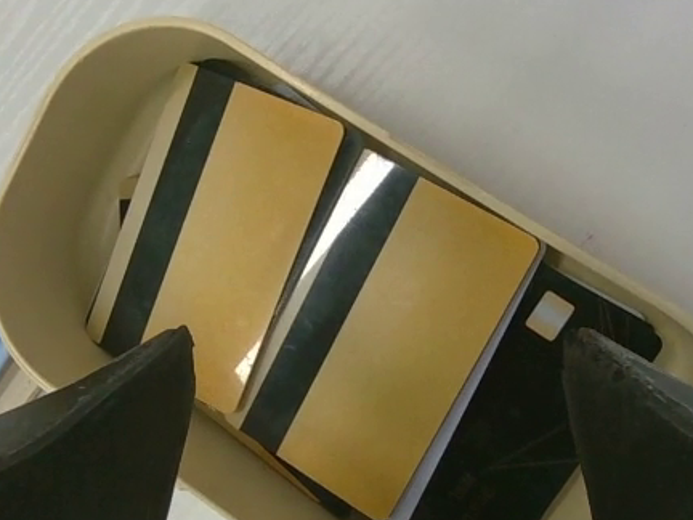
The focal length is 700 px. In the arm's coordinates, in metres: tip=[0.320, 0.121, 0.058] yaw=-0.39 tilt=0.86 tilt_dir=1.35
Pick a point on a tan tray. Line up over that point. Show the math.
Tan tray: at (53, 217)
Spot straight below the gripper: (400, 323)
Gap right in the image ≈ -0.099 m
Gap up in the image ≈ 0.027 m
Image right, in the arm's axes = (cos(yaw), sin(yaw)) = (cos(-0.39), sin(-0.39)) = (0.925, -0.380)
Image up, in the arm's axes = (-sin(yaw), cos(yaw)) = (0.380, 0.925)
Move = gap right × image right + gap up × image up = -0.099 × (0.925, -0.380) + 0.027 × (0.380, 0.925) = (-0.081, 0.063) m
New position = tip + move = (0.320, 0.121) + (-0.081, 0.063) = (0.239, 0.184) m
Distance to move = √((-0.081)² + 0.063²) = 0.103 m
Lined up before the move (within 0.02 m)? 0.103 ≥ 0.02, so no
